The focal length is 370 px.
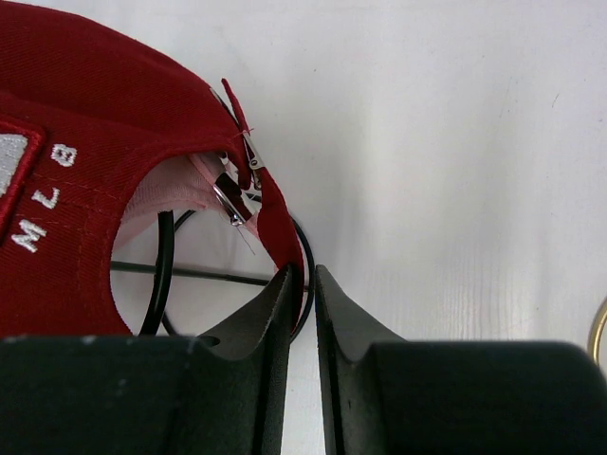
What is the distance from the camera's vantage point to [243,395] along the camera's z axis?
0.172ft

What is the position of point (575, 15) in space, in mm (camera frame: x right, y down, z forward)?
(210, -159, 278)

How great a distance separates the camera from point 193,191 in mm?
149

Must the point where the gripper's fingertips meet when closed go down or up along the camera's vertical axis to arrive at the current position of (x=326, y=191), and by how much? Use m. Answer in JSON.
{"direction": "up", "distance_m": 0.044}

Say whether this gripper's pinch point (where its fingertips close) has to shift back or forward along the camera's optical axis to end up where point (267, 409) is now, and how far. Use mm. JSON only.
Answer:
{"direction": "back", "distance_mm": 76}

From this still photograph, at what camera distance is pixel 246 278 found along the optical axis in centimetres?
31.1

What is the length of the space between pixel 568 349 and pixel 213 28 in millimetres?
396

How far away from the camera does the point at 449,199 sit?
10.97 inches

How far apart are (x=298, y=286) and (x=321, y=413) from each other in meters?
0.179

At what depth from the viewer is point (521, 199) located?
26.7 centimetres

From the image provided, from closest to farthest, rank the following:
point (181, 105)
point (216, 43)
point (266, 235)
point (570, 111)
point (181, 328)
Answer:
point (181, 105) → point (266, 235) → point (570, 111) → point (181, 328) → point (216, 43)

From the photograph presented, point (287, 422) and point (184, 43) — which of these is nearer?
point (287, 422)

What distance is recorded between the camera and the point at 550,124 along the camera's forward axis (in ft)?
0.884

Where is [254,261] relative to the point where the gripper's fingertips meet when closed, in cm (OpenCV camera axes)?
(-3.8, 1.3, 16.3)

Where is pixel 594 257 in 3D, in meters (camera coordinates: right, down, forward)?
(0.204, 0.023, 0.251)

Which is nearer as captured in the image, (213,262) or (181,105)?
(181,105)

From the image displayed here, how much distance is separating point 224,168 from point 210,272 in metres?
0.199

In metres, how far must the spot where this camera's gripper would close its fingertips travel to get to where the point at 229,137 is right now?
0.056

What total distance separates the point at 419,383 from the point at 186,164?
0.422 ft

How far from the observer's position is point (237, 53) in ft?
1.134

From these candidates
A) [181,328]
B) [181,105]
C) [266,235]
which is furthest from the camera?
[181,328]

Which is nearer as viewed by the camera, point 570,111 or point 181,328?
point 570,111

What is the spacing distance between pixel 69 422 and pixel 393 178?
28.2 centimetres

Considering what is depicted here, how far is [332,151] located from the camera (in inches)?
12.09

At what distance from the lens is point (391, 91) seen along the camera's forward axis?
0.302 metres

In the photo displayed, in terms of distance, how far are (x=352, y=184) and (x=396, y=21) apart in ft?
0.478

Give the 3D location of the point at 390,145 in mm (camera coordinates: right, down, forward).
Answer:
(71, -64, 296)
